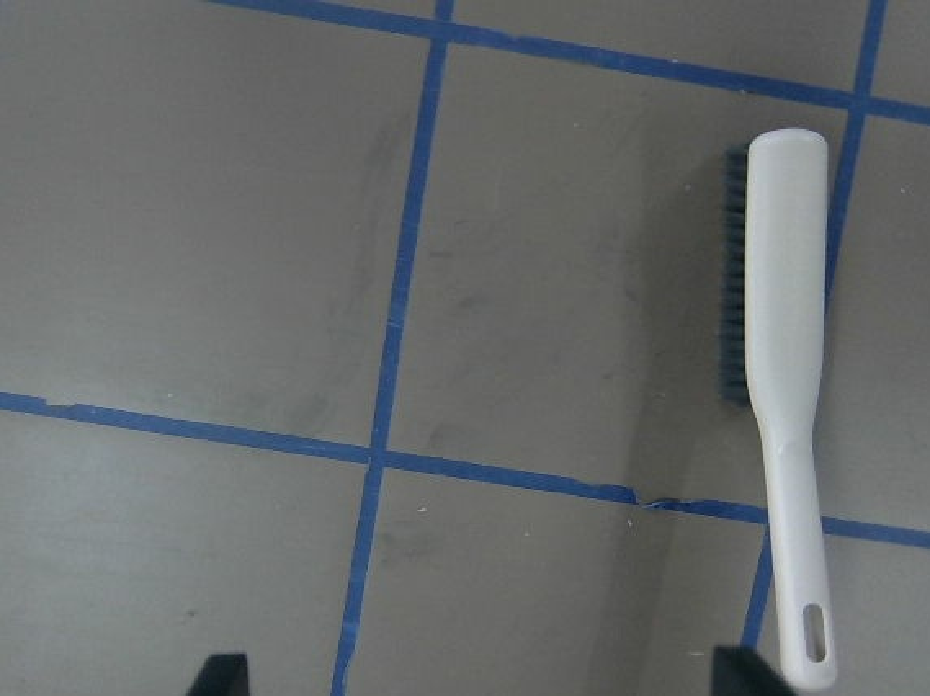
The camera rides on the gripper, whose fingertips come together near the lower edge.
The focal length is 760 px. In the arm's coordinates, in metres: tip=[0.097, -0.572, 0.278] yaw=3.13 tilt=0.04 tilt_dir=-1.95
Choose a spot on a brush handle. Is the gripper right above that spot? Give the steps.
Brush handle: at (785, 159)
Where the gripper would land: (435, 467)
Offset right in the picture ≈ 0.171 m
Offset up in the picture ≈ 0.158 m
Picture right, in the arm's axes = (cos(yaw), sin(yaw)) = (cos(3.13), sin(3.13)) = (-1.000, 0.012)
Picture up, in the arm's axes = (-sin(yaw), cos(yaw)) = (-0.012, -1.000)
Move = offset right × picture right + offset up × picture up = 0.171 × (-1.000, 0.012) + 0.158 × (-0.012, -1.000) = (-0.173, -0.156) m
Goal = tip + move = (0.097, -0.572) + (-0.173, -0.156) = (-0.076, -0.728) m
Length of the move = √((-0.173)² + (-0.156)²) = 0.233 m
Lined up (within 0.02 m)? 0.233 ≥ 0.02, so no
